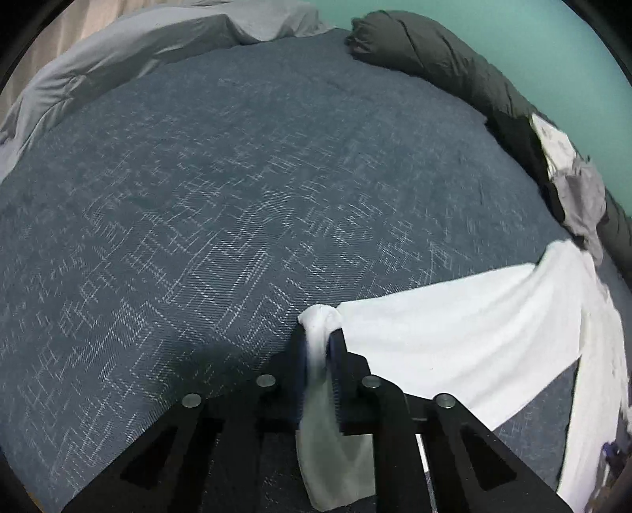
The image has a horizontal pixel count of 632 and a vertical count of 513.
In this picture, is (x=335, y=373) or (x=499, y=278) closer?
(x=335, y=373)

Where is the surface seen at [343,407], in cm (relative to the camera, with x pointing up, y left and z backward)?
(-4.4, -0.9, -6.8)

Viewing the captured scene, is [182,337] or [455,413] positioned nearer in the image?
[455,413]

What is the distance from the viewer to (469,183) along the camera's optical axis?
0.25m

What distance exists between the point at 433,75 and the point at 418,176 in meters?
0.58

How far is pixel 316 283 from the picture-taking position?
5.38 inches

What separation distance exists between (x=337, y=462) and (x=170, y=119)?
12.21 inches

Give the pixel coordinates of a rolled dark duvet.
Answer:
[454,67]

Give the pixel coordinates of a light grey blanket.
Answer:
[119, 59]

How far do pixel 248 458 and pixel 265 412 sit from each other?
0.81 inches

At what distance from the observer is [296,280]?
0.13m

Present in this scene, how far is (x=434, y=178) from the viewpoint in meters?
0.23

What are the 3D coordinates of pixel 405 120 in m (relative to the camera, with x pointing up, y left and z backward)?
(0.226, -0.137, -0.301)

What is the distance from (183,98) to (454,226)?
339 mm

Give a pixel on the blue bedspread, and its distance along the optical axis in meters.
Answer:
[237, 197], 0.152 meters

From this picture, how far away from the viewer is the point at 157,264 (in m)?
0.12

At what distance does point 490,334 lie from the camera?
0.470ft

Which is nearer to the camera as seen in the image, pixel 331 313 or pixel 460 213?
pixel 331 313

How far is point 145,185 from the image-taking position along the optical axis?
0.452 ft

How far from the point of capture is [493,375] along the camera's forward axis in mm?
128
